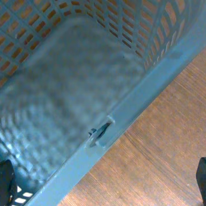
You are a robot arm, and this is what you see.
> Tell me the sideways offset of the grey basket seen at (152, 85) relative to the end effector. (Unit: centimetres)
Approximately 3.2 cm to the right.
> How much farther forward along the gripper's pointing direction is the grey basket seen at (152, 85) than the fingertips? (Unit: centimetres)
It's 5.0 cm.
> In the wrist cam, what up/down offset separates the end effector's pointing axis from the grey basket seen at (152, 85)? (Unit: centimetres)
Around 2.6 cm up, I think.
